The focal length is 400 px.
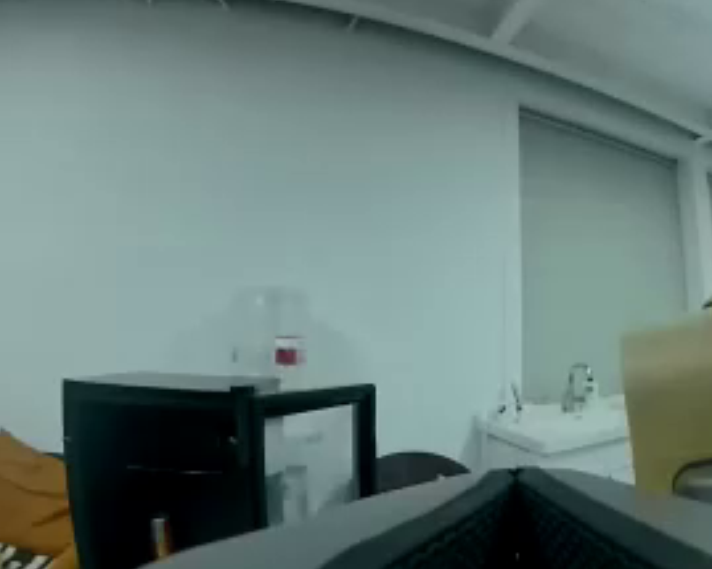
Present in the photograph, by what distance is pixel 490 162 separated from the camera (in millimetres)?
2008

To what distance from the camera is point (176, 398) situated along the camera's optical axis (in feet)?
2.478

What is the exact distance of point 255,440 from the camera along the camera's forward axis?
0.700 meters

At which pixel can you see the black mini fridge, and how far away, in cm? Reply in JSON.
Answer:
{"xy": [173, 464], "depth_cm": 84.0}

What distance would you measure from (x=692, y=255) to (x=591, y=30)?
1.903 meters

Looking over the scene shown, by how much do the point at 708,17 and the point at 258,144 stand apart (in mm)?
2522

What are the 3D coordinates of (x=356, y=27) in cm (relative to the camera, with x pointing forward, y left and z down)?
(197.5, 7.4, -135.3)

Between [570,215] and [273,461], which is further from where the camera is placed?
[570,215]

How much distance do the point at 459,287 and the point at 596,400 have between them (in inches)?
39.52

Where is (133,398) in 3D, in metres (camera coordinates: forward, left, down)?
(0.747, 0.423, 0.204)

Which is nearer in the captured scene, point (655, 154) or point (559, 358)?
point (559, 358)

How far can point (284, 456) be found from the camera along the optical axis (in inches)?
30.41

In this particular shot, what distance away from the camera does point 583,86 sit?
2.221 metres

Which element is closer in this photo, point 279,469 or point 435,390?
point 279,469

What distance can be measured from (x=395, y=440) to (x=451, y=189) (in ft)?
4.066

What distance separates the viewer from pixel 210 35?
1.833 metres

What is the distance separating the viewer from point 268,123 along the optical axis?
183.0 centimetres

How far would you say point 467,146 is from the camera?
1.998 meters
